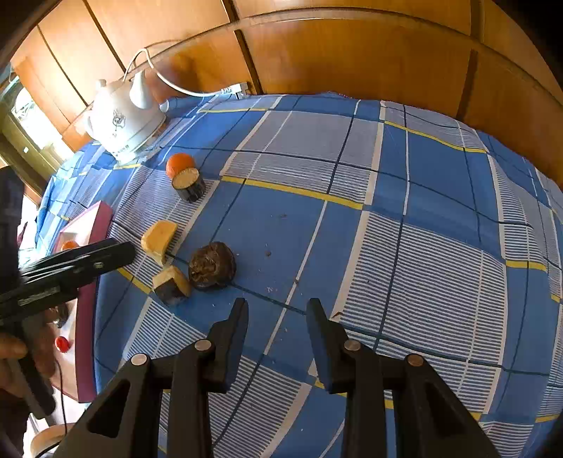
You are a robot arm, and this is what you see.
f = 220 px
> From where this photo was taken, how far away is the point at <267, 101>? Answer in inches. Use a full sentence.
From the lens, the point at <267, 101> is about 12.3in away.
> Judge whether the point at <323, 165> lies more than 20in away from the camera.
Nope
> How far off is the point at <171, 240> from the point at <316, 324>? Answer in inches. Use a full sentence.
The Euclidean distance from the point at <316, 324> to the point at <171, 240> measures 6.7in.
